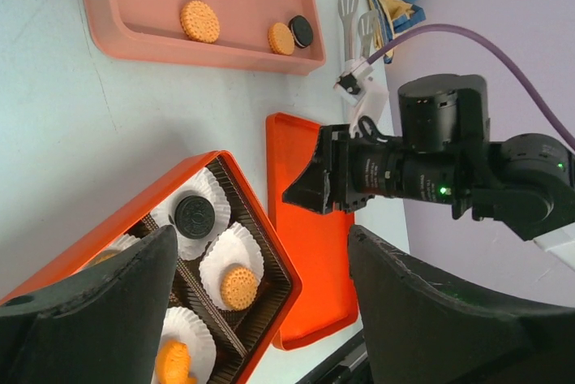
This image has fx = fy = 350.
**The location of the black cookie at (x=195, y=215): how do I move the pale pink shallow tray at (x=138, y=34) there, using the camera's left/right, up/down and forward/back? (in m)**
0.043 m right; 0.170 m down; 0.055 m forward

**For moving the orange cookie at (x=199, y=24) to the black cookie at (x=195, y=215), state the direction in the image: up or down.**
down

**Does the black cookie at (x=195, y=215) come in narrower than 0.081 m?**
yes

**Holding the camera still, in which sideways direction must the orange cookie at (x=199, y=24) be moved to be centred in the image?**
right

